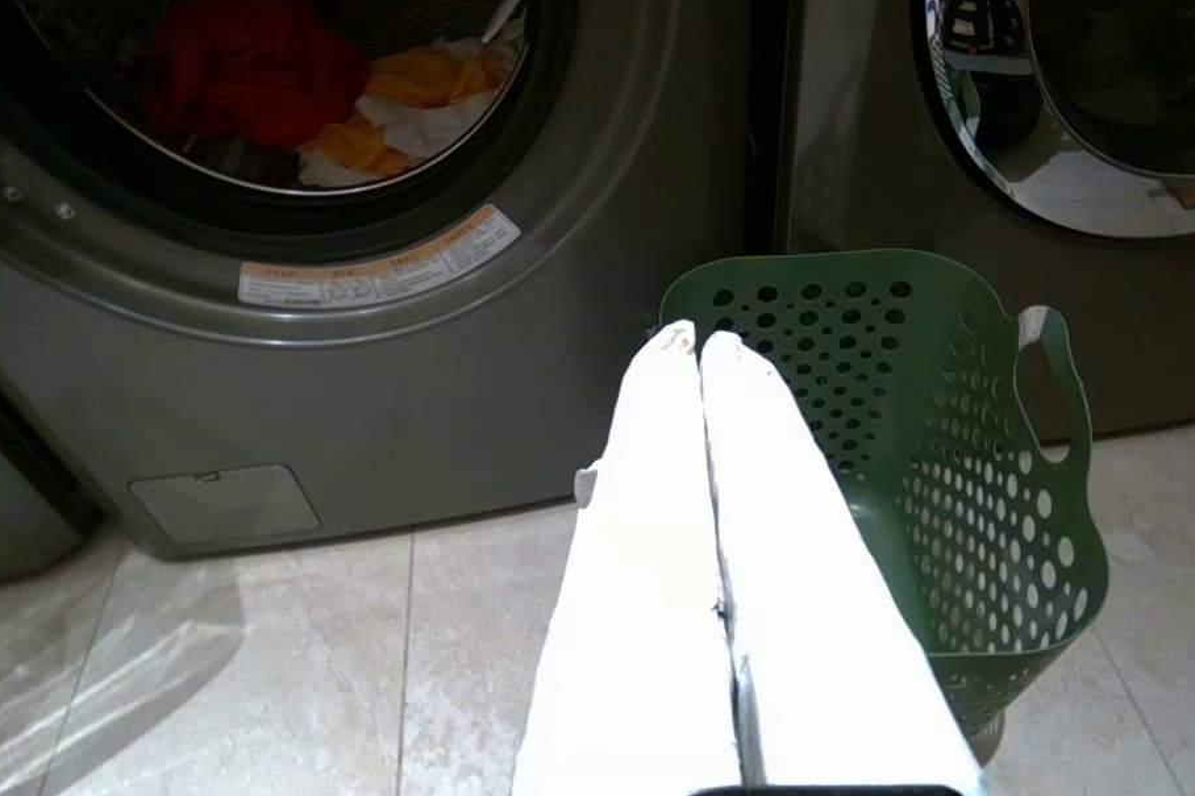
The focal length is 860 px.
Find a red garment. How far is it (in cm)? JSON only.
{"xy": [253, 74], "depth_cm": 90.7}
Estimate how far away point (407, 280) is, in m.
0.73
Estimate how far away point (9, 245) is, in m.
0.64
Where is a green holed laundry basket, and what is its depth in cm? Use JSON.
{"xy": [890, 340], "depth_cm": 79.7}
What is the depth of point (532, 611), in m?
0.87
